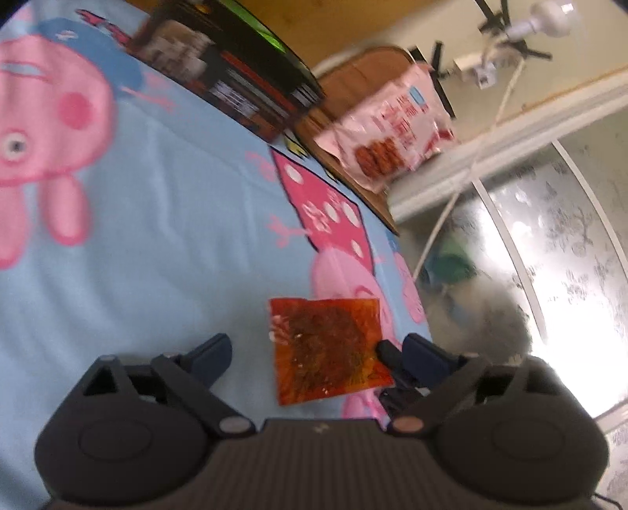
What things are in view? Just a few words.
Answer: Cartoon pig sheet, orange-red packet, pink snack bag, dark box, black gripper, window
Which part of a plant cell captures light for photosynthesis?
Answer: The chloroplast captures light for photosynthesis.
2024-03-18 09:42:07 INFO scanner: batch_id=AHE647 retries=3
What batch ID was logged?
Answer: The logged batch ID is AHE647.
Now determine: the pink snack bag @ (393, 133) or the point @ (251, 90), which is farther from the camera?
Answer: the pink snack bag
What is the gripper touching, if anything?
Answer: Its right finger seems to be touching the edge of a shiny orange-red packet.
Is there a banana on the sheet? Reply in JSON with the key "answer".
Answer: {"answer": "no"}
